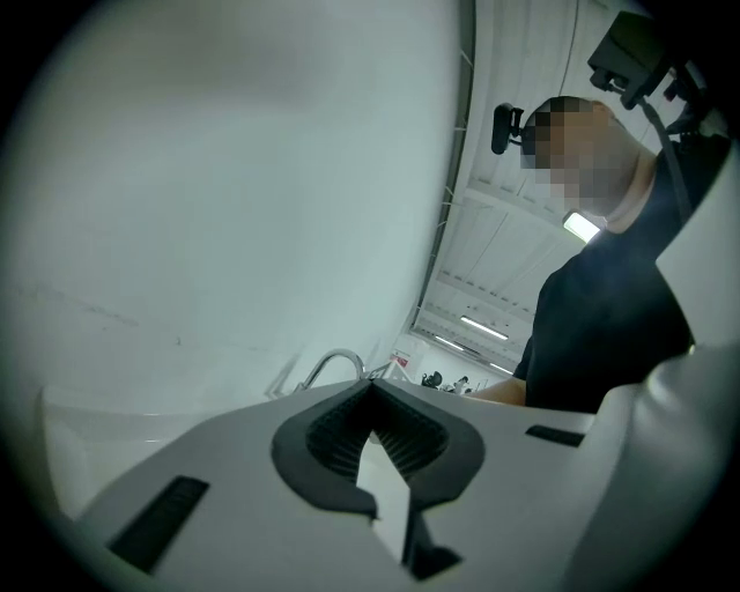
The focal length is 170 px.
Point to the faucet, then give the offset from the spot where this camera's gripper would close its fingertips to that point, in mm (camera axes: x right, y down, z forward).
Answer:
(327,357), offset (-125, 132, 370)

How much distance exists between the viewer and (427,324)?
6626 mm

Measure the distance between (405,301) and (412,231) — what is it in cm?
116.3

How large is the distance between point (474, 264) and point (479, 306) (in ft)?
4.91

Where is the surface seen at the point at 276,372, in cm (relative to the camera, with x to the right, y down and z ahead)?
(-24.5, 21.4, 41.6)

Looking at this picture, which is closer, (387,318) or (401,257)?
(401,257)

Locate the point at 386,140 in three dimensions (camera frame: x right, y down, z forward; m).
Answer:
(0.053, -0.453, 0.422)

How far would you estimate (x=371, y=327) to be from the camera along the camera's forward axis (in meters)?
1.15

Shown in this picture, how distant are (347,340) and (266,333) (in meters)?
0.50

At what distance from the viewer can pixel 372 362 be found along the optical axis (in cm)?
178.9

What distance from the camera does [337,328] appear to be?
65.4 centimetres

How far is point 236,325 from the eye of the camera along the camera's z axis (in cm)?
26.4

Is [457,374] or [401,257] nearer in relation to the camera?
[401,257]

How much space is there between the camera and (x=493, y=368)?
19.722ft

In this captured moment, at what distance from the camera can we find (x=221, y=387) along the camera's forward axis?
26.0cm

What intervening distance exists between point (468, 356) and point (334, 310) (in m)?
7.59

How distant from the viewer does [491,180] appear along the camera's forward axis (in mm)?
1377

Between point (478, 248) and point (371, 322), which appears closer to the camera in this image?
point (371, 322)
